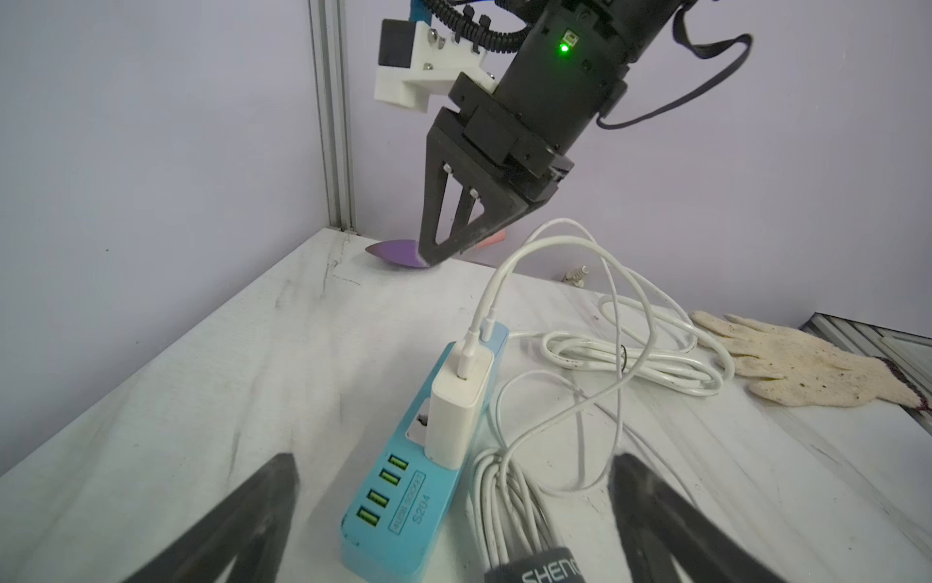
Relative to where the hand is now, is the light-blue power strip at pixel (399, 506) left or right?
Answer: Left
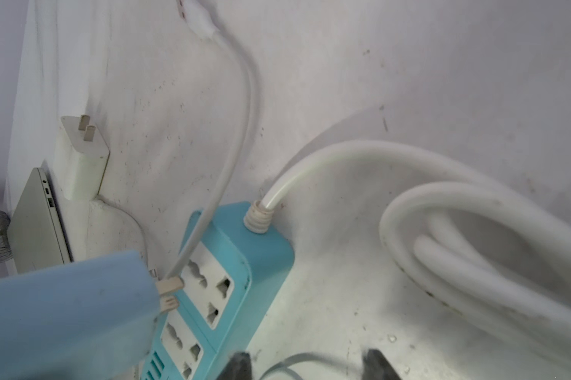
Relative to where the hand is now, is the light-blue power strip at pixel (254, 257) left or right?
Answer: Left
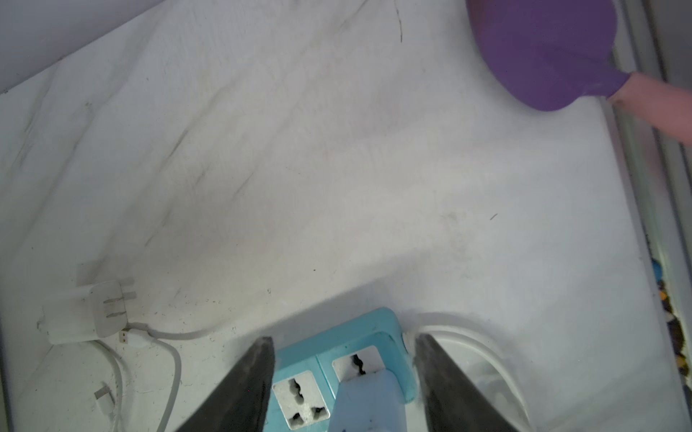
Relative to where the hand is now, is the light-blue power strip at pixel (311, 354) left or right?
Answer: Left
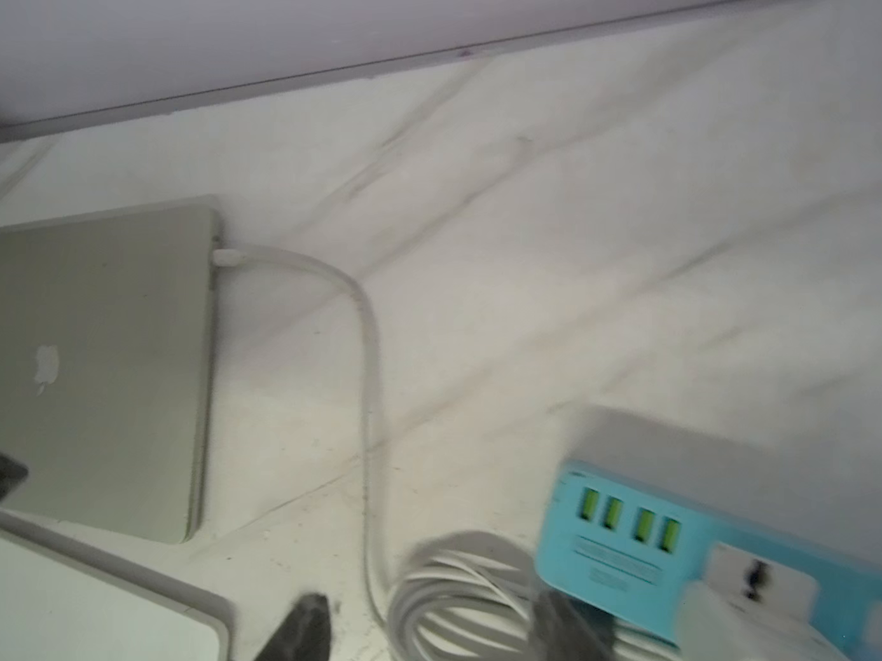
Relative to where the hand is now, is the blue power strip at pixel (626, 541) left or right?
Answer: Right
